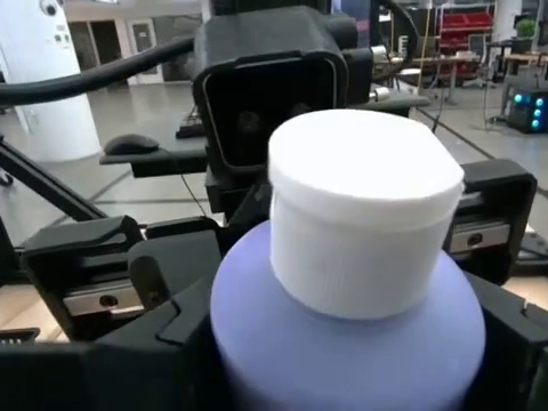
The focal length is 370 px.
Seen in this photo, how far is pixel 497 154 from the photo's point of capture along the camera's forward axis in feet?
10.892

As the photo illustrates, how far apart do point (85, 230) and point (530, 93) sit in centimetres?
475.9

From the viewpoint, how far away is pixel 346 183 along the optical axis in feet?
0.161

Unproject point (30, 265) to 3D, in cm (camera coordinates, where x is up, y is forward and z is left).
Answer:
(-2.0, 12.9, 8.1)

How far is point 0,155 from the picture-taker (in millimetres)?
454

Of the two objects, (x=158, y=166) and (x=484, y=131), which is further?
(x=484, y=131)

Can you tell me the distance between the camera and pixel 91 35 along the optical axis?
4883 millimetres

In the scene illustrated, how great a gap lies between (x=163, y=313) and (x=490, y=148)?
13.373ft

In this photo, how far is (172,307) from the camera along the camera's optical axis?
7.3cm

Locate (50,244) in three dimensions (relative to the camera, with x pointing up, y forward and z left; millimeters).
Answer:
(-13, 126, 73)

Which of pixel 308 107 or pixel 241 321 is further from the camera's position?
pixel 308 107

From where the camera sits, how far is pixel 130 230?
0.137 metres

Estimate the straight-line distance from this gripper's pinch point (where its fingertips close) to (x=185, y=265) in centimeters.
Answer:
4.6

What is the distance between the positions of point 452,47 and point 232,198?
18.693 ft

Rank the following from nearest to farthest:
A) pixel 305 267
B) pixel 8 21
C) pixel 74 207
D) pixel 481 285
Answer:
pixel 305 267, pixel 481 285, pixel 74 207, pixel 8 21

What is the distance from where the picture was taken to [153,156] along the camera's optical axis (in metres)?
0.865

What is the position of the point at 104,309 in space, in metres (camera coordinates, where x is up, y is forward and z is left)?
(-0.038, 0.140, 0.062)

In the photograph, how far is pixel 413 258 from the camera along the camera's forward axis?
52 mm

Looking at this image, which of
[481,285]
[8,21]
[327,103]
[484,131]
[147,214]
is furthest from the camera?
[484,131]

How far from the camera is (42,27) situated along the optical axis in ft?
11.710

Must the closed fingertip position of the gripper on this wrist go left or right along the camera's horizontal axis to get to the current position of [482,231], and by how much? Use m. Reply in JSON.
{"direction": "right", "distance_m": 0.061}

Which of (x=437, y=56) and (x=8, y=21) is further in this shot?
(x=437, y=56)

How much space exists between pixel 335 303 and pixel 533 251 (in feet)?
1.694

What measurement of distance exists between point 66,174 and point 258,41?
409.3 centimetres

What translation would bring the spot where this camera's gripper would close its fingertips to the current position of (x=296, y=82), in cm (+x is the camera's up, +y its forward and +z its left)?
(5.9, 1.2, 1.1)

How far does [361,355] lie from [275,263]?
2.0 centimetres

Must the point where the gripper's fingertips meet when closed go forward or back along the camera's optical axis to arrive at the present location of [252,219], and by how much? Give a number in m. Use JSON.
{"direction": "forward", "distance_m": 0.034}
